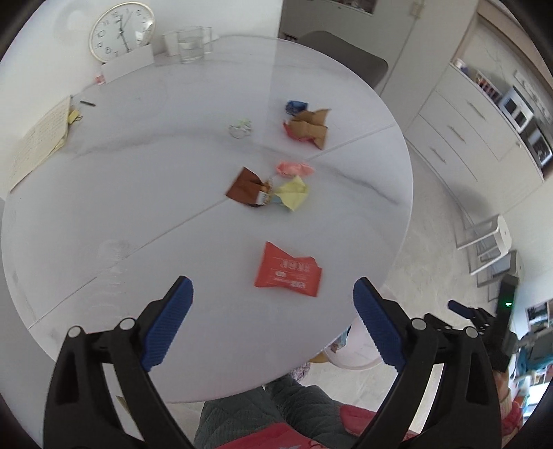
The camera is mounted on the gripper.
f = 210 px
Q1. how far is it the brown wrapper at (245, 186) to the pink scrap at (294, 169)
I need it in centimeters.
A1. 8.0 centimeters

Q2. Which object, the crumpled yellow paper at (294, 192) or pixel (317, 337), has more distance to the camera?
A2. The crumpled yellow paper at (294, 192)

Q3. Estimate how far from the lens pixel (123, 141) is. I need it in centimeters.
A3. 33.2 centimeters

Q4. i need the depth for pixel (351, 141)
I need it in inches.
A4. 15.5 inches

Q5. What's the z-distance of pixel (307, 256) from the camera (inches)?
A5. 11.0 inches

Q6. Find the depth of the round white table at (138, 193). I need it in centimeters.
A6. 28.7 centimeters

